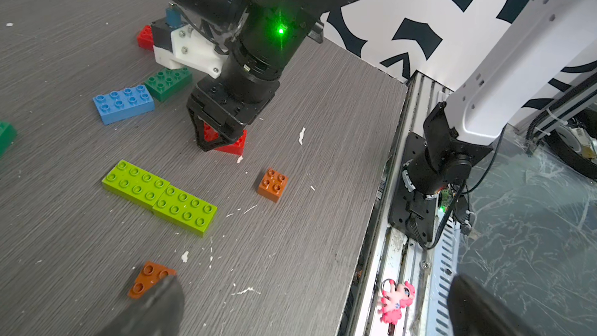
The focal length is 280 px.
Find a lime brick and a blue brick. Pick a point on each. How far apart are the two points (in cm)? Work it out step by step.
Lime brick: at (130, 181), depth ≈ 32.3 cm
Blue brick: at (119, 105), depth ≈ 37.1 cm
Difference in the image plane ≈ 9.9 cm
Depth difference = 37.1 - 32.3 = 4.8 cm
Straight-line distance = √(difference in the image plane² + depth difference²) = √(9.9² + 4.8²) = 11.0 cm
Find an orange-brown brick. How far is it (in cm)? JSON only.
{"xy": [274, 181], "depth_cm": 38.6}
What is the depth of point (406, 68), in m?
0.715
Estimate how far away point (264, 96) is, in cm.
31.1
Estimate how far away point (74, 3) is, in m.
0.477
